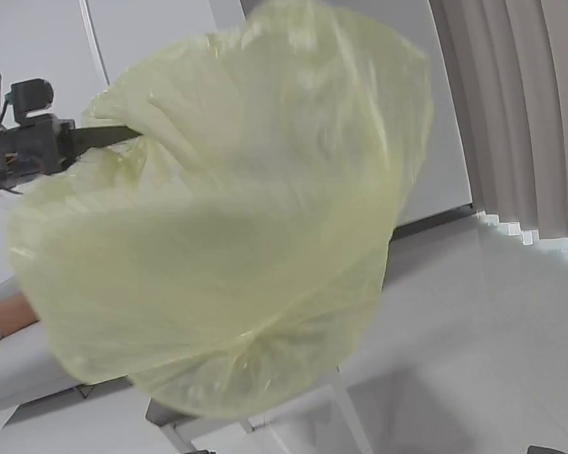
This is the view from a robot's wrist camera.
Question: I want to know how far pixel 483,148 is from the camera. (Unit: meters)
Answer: 1.787 meters

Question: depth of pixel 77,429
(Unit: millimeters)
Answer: 1385 millimeters

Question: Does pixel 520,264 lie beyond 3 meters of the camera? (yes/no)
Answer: No

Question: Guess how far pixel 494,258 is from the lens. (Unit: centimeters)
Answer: 146.0 centimeters

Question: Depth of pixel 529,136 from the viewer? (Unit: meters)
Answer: 1.328 meters

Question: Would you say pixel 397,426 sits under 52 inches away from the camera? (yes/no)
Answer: Yes

